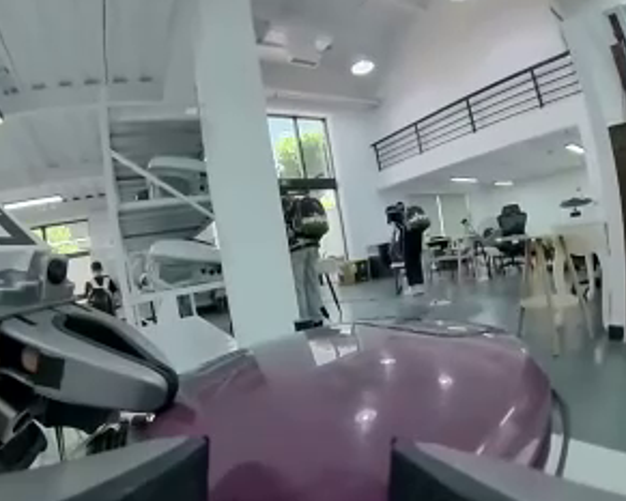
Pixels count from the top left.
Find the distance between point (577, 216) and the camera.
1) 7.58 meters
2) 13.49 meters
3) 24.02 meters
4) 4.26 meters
4

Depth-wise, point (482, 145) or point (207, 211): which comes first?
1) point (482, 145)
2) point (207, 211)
2

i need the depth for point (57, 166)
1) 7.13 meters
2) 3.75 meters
2

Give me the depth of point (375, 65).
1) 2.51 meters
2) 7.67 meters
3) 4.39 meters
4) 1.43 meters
2

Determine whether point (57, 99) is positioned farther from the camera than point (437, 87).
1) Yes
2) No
2

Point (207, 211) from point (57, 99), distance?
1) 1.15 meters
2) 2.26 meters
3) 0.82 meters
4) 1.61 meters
2

